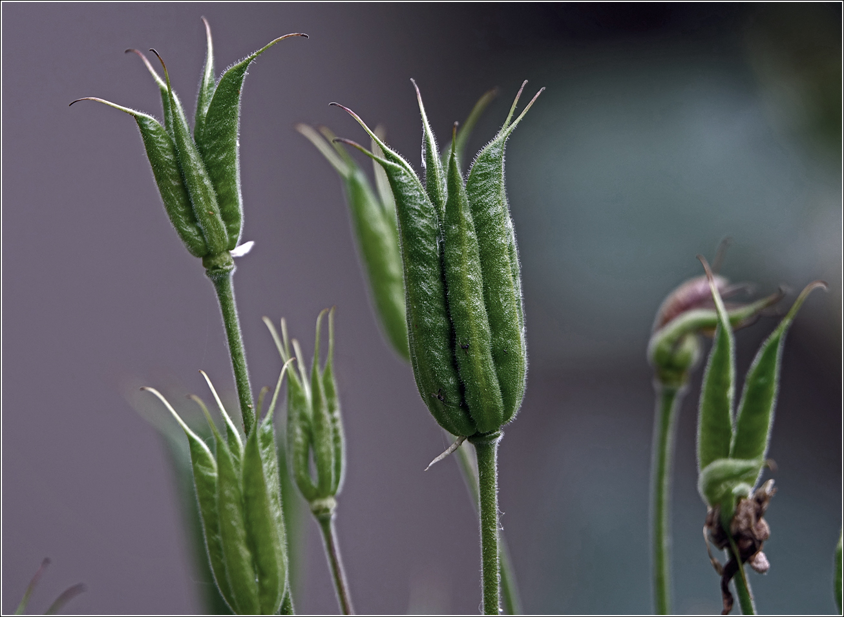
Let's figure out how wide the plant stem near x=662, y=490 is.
I'd put it at 0.2 cm.

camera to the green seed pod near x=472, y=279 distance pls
Around 7.8 cm.

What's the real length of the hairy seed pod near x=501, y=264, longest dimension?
It's about 2.5 cm long.

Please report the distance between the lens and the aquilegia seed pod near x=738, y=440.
The depth is 8.9 cm.

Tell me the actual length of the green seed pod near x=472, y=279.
About 2.6 cm.

